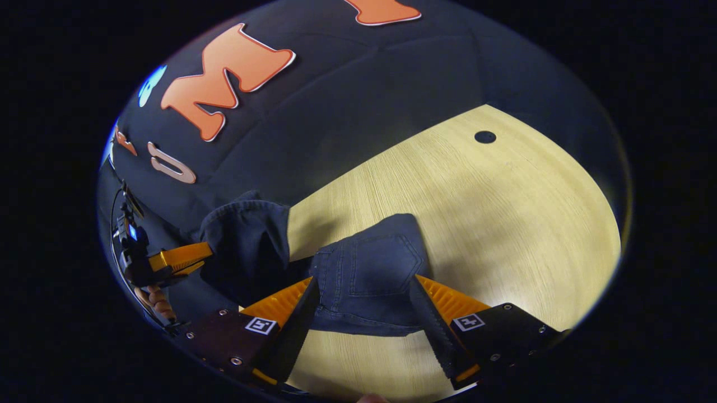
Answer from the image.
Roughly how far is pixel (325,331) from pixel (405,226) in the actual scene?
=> Approx. 27.9 centimetres.
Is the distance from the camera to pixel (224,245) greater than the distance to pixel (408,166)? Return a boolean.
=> False
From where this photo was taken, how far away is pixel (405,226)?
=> Approx. 26.9 centimetres.
